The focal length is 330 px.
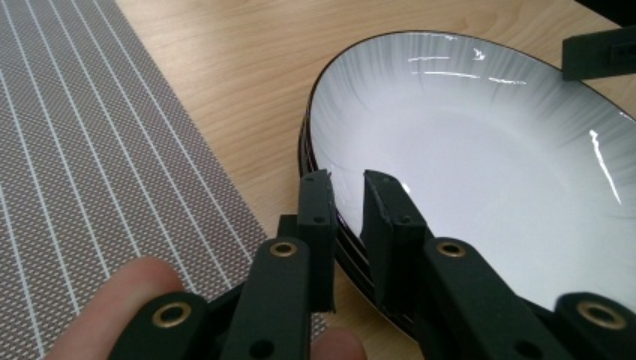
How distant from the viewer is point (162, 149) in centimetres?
17.0

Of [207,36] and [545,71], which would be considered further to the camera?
[207,36]

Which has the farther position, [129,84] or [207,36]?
[207,36]

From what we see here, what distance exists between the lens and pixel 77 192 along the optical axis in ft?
0.484

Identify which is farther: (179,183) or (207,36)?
(207,36)

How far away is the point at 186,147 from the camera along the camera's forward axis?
17.3 cm

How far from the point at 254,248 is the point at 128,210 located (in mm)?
60

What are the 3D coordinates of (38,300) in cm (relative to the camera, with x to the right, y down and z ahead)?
(-10.5, 4.5, 12.1)

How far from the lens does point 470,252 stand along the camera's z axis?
0.227 feet

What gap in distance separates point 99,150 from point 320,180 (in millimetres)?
130

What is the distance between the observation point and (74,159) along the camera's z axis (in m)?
0.157

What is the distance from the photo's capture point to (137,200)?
151 millimetres

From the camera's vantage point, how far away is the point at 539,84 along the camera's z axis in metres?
0.197

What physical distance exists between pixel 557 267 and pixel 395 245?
136 millimetres

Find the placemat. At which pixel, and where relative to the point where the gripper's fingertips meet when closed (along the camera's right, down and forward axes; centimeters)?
[98,150], offset (-12.0, -2.2, 4.9)

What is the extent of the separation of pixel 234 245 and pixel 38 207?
86 millimetres

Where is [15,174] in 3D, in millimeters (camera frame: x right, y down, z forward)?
(-138, -3, 148)

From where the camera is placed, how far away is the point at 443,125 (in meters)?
0.202
